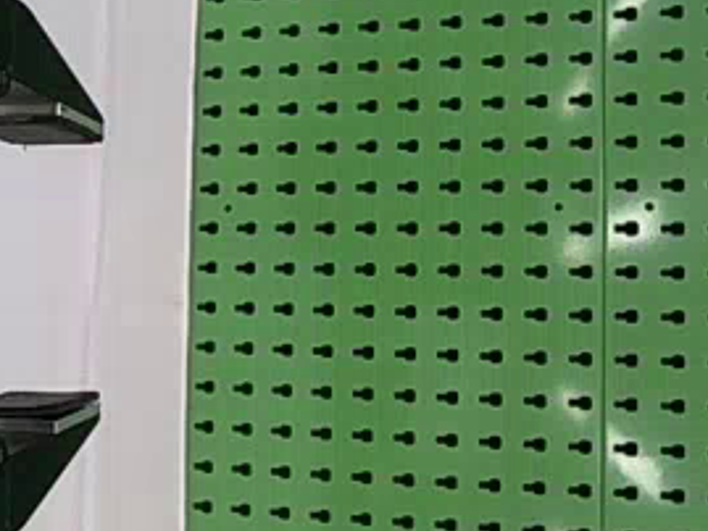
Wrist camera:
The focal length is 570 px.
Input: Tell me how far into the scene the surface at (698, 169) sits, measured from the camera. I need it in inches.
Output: 25.3 inches
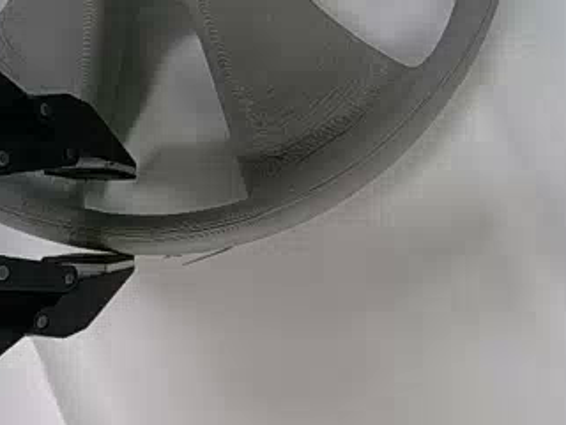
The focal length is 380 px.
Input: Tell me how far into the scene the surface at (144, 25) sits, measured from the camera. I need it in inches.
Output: 7.2 inches
